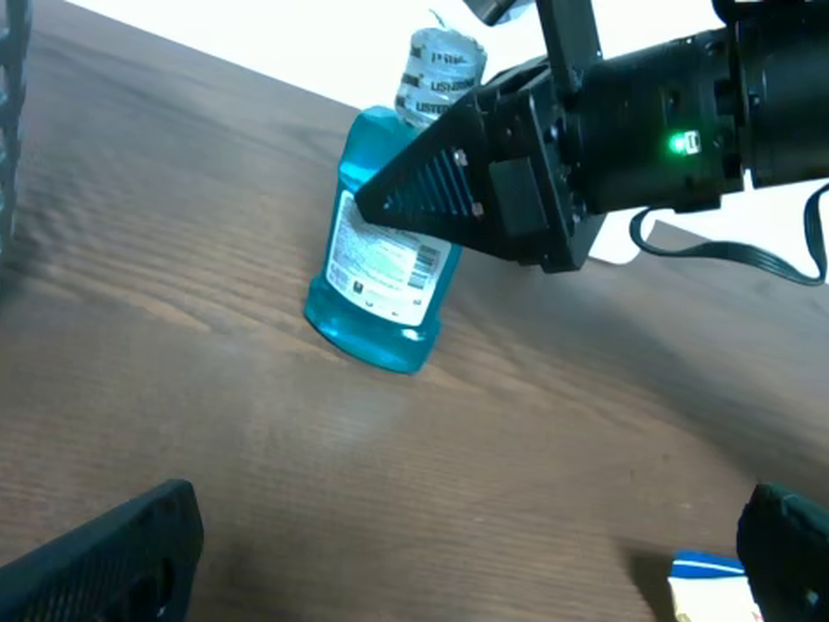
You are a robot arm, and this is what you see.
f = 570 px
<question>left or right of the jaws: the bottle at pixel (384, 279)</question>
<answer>Looks like left.</answer>
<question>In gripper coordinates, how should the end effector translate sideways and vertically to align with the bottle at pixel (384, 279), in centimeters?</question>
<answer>You'd move 4.1cm left and 3.8cm down.</answer>
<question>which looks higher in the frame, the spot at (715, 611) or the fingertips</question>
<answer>The fingertips are higher in the frame.</answer>
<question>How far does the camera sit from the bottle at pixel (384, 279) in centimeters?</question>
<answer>Close to 28.7cm.</answer>
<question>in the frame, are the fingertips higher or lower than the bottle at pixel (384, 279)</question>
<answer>The fingertips are lower in the frame.</answer>
